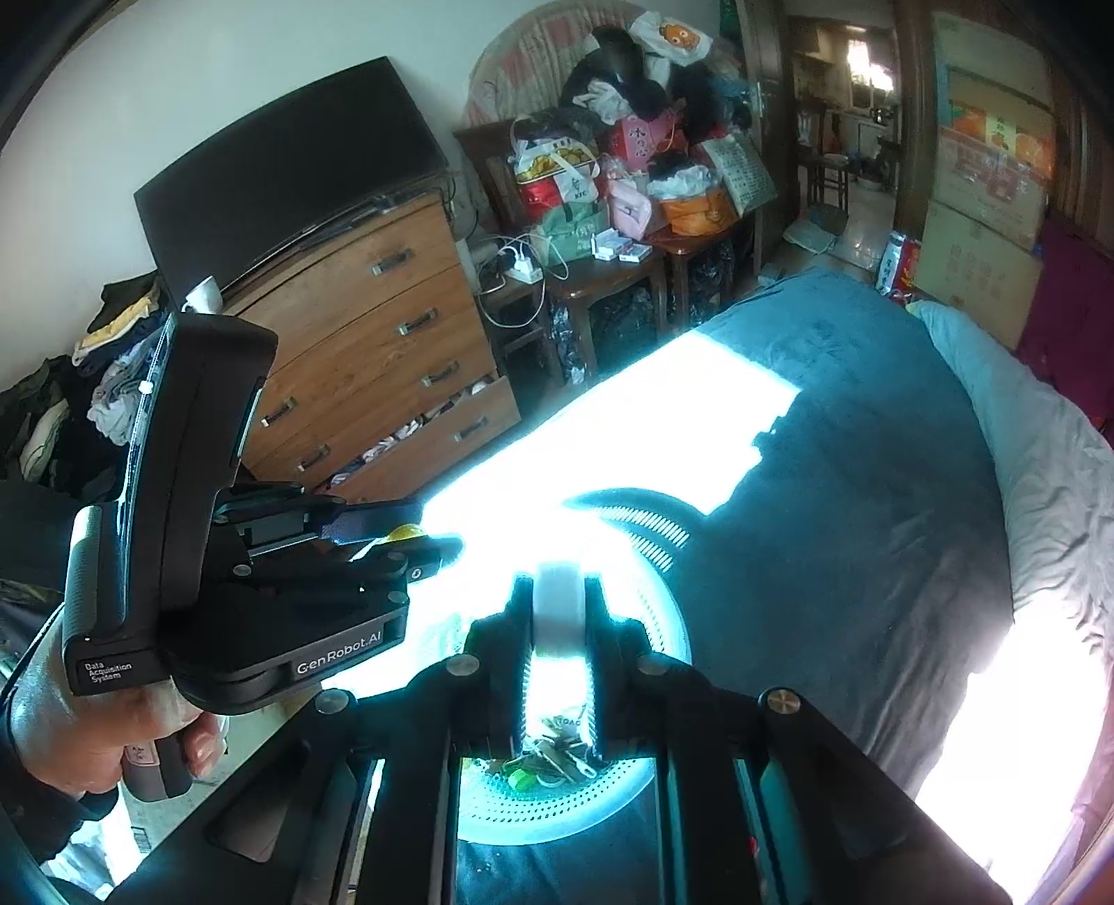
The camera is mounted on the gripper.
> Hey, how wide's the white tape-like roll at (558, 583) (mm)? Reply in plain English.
From the image, the width of the white tape-like roll at (558, 583) is estimated at 13 millimeters.
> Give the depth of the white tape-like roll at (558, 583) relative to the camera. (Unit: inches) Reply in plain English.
From where the picture was taken, the white tape-like roll at (558, 583) is about 4.3 inches away.
